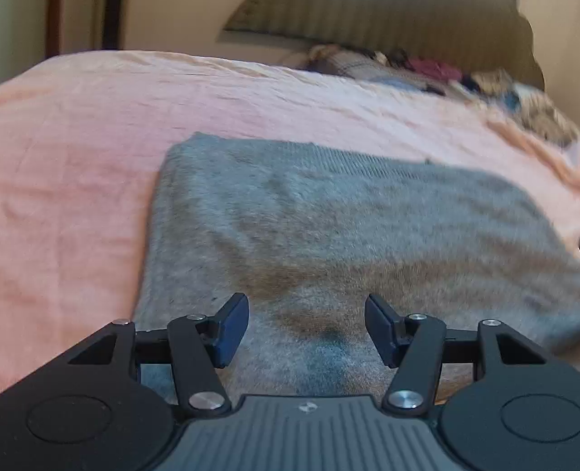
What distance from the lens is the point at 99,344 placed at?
0.083 meters

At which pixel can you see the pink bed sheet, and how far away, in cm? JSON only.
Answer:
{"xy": [49, 190], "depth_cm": 21.6}

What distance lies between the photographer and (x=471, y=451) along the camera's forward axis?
0.140 ft

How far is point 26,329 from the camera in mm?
134

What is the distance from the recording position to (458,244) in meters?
0.270

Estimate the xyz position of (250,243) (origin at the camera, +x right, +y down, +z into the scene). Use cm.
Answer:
(-2.6, 0.5, 22.1)

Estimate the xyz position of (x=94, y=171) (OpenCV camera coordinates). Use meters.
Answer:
(-0.163, -0.051, 0.246)

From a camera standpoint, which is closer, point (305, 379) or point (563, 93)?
point (305, 379)

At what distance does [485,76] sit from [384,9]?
2.335 ft

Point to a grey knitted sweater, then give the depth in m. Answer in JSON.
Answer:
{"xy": [348, 244], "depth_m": 0.240}

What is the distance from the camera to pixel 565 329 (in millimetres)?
199

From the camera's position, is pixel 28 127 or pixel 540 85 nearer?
pixel 28 127

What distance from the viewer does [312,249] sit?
0.751 ft

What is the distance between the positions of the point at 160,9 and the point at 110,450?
1422 mm

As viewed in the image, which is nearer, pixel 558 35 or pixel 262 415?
pixel 262 415

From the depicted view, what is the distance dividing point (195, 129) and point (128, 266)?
205 millimetres

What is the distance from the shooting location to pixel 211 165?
278 millimetres

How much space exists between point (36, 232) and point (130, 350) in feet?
0.556

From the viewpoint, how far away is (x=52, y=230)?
188mm
